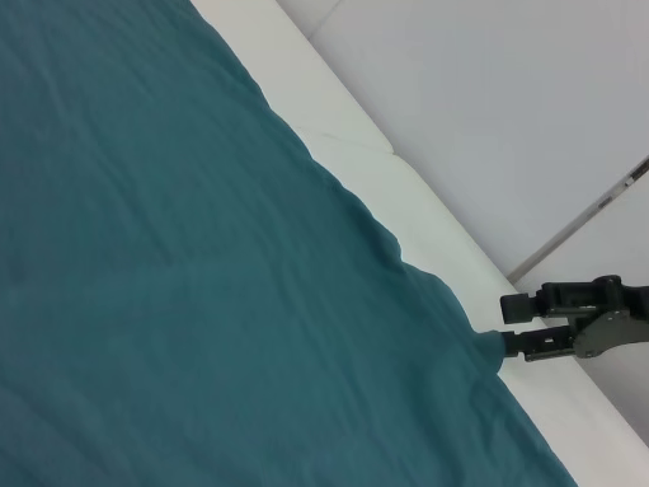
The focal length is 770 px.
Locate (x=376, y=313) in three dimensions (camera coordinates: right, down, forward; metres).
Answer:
(0.034, 0.046, 0.502)

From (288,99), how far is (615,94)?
325 mm

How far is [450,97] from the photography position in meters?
0.85

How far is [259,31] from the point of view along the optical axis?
2.655ft

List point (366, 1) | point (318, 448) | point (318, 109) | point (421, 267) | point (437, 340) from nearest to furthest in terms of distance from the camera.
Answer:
point (318, 448)
point (437, 340)
point (421, 267)
point (318, 109)
point (366, 1)

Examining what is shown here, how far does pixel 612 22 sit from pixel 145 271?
1.948 feet

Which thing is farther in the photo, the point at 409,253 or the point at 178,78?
the point at 409,253

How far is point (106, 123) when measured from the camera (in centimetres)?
42.8

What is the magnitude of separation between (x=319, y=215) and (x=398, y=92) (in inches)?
14.83

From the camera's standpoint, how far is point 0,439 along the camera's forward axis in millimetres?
239

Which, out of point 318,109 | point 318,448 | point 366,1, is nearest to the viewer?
point 318,448

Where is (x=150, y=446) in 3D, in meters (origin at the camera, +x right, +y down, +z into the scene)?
(-0.063, 0.073, 0.280)

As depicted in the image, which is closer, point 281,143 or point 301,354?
point 301,354

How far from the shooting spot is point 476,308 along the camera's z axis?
26.66 inches

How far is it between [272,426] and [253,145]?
263 millimetres

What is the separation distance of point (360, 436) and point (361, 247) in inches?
7.97

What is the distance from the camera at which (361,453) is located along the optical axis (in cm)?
37.6

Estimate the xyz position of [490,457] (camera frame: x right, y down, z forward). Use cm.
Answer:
(10.0, 12.8, 46.2)

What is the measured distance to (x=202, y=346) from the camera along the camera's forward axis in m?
0.34

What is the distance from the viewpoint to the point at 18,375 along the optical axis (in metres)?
0.26

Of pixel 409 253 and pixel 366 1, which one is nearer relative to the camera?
pixel 409 253

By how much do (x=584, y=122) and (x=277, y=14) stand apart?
1.216ft

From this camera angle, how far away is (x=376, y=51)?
0.89 m
